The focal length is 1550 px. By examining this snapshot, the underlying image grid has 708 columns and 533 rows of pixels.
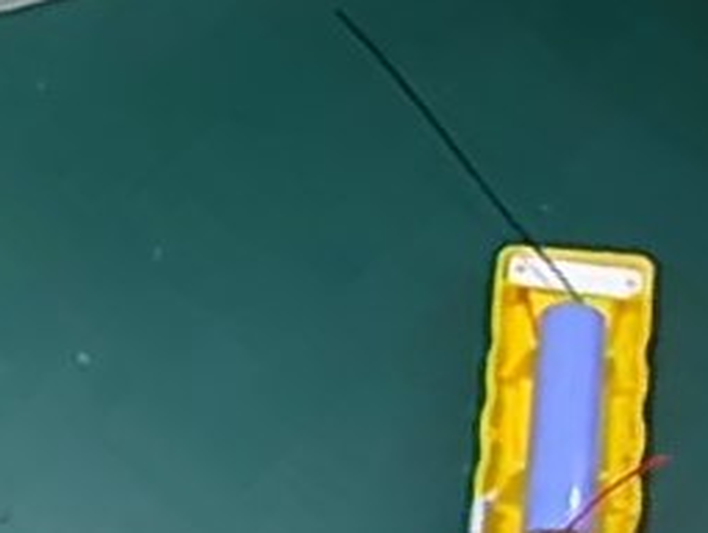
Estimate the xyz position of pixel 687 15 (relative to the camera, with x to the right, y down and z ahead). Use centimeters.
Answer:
(10.3, -7.8, 50.5)

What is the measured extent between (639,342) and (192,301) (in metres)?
0.13

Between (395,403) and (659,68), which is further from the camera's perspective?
(659,68)

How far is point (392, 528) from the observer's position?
1.422 feet

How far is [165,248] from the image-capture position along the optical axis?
18.18 inches

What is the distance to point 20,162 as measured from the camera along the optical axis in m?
0.47

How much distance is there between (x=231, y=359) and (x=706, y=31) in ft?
0.59

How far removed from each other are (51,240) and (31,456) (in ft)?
0.23

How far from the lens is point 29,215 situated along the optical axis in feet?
1.52

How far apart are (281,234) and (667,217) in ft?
0.39

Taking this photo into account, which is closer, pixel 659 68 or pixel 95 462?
pixel 95 462

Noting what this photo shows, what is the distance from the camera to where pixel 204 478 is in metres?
0.43

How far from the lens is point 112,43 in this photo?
482 mm

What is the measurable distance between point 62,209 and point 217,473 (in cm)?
9.5

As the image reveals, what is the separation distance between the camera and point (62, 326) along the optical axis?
45.0 cm

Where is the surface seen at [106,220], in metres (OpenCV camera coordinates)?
(-0.074, -0.014, 0.465)

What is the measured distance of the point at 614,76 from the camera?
0.49 metres

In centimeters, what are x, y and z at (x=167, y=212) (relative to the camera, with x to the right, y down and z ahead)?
(-5.6, -1.6, 46.5)

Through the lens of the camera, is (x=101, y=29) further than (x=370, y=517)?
Yes

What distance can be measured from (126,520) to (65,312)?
0.219 feet

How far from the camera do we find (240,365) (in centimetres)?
45.4
